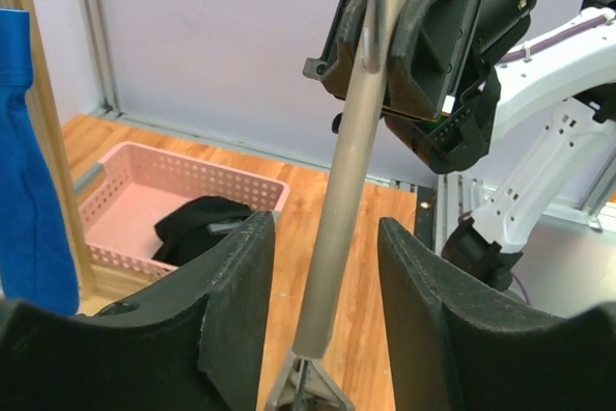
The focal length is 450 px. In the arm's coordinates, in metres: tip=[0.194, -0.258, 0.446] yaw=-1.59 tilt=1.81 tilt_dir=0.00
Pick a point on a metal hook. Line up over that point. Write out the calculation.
Metal hook: at (374, 34)
Where the gripper would land: (320, 222)
Gap right in the image ≈ 0.011 m
Gap up in the image ≈ 0.029 m
Image right, in the arm's axes = (cos(yaw), sin(yaw)) = (cos(-1.59), sin(-1.59)) = (-0.019, -1.000)
Image up, in the arm's axes = (-sin(yaw), cos(yaw)) = (1.000, -0.019)
Move = gap right × image right + gap up × image up = 0.011 × (-0.019, -1.000) + 0.029 × (1.000, -0.019) = (0.029, -0.012) m
Target = tip + move = (0.194, -0.258) + (0.029, -0.012) = (0.223, -0.270) m
Distance to move = √(0.029² + (-0.012)²) = 0.031 m
Lined up before the move (within 0.02 m)? 0.031 ≥ 0.02, so no
